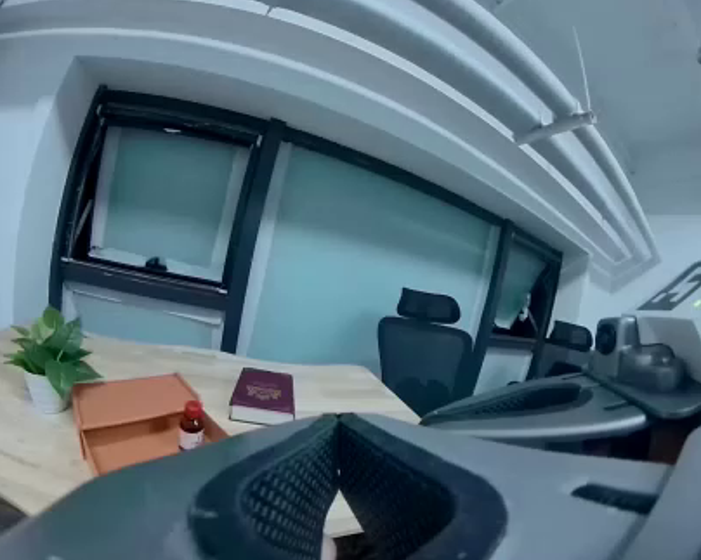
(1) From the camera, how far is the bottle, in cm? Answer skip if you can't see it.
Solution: 38.5
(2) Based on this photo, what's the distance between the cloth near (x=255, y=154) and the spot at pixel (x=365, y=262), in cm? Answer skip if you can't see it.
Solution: skip
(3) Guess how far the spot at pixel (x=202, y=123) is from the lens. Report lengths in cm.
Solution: 102.5
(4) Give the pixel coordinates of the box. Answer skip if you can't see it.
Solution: (x=131, y=418)
